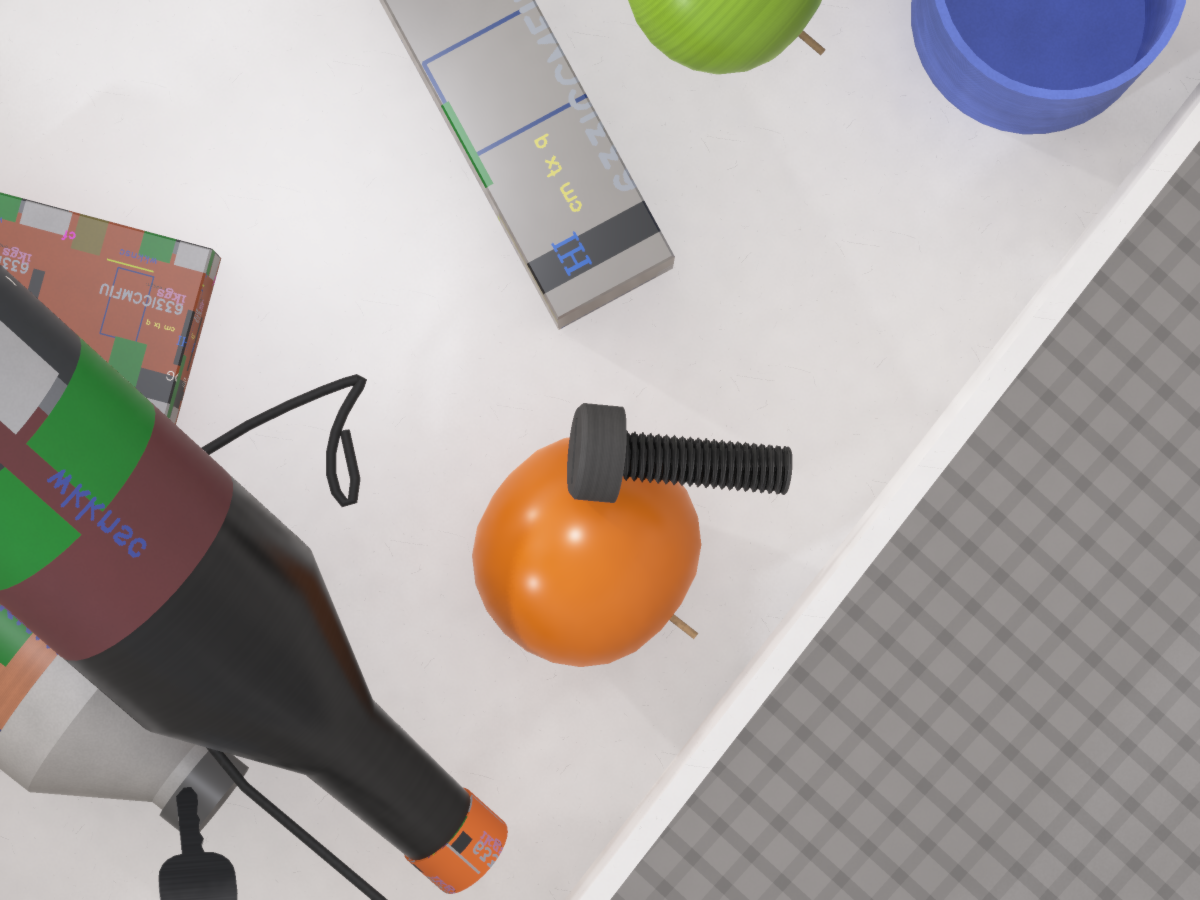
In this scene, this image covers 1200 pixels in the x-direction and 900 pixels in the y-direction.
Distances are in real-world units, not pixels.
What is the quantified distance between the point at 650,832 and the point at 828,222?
9.40 inches

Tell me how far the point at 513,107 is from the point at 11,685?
0.811 feet

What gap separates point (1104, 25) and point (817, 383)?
0.506 ft

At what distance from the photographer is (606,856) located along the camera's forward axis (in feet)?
3.908

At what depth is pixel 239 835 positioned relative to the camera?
1.257 meters

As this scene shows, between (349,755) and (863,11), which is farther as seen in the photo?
(863,11)

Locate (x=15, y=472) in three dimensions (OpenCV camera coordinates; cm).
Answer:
(-17.1, 0.7, 110.2)

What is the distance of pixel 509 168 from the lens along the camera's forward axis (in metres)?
1.231

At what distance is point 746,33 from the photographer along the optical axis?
3.793ft

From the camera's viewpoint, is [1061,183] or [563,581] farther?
[1061,183]

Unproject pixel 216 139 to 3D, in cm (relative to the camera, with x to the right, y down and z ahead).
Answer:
(-12.9, -10.4, 127.0)

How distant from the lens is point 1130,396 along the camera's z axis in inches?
49.94

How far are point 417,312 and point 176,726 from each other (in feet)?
0.614

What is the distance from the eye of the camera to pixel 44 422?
1.104 m

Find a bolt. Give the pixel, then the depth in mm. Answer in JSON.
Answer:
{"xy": [663, 459], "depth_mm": 1179}

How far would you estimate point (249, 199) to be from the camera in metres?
1.269

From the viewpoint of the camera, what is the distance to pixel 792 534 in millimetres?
1263

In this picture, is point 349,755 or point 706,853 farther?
point 706,853
